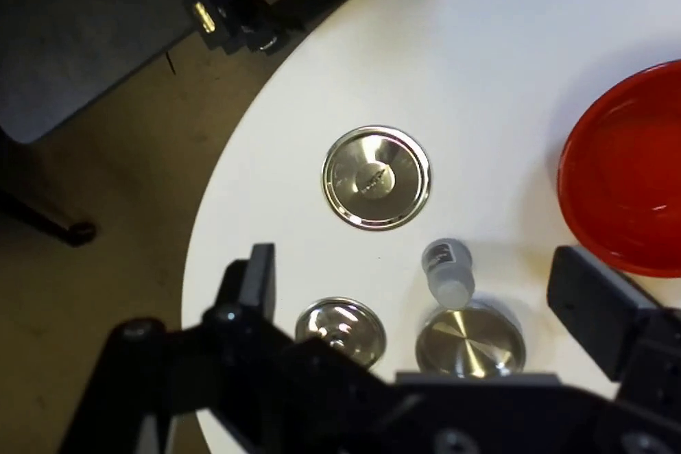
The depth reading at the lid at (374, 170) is 46.3 cm.
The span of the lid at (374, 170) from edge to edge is 9.9 cm.
